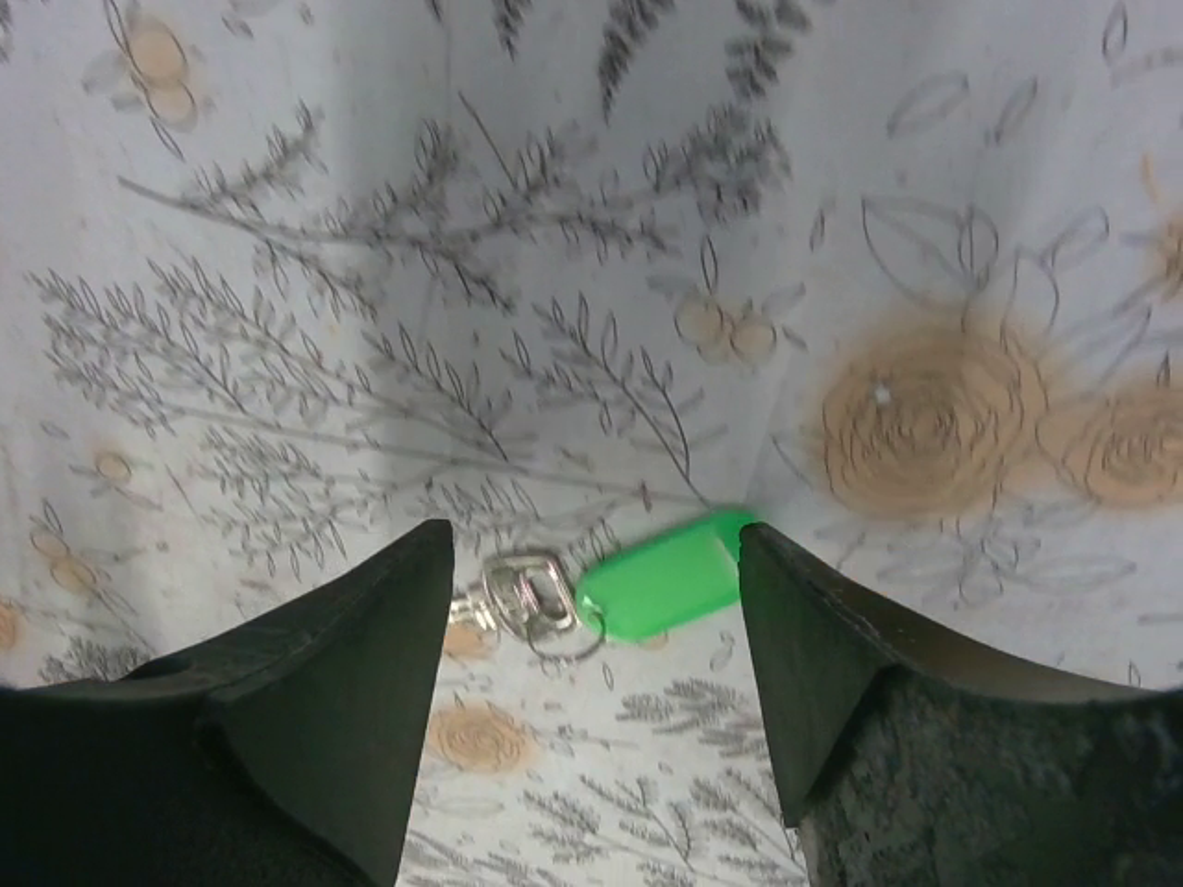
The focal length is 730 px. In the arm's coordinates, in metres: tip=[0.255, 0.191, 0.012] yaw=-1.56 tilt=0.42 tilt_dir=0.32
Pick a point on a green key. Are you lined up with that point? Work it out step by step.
Green key: at (662, 577)
Spot straight below the gripper: (600, 519)
Offset right in the image ≈ 0.014 m
Offset up in the image ≈ -0.013 m
Image right, in the arm's axes = (cos(yaw), sin(yaw)) = (cos(-1.56), sin(-1.56)) = (0.011, -1.000)
Image up, in the arm's axes = (-sin(yaw), cos(yaw)) = (1.000, 0.011)
Move = offset right × image right + offset up × image up = 0.014 × (0.011, -1.000) + (-0.013) × (1.000, 0.011) = (-0.013, -0.014) m
New position = tip + move = (0.255, 0.191) + (-0.013, -0.014) = (0.242, 0.177) m
Distance to move = √((-0.013)² + (-0.014)²) = 0.019 m
Lined up (within 0.02 m)? 0.019 < 0.02, so yes
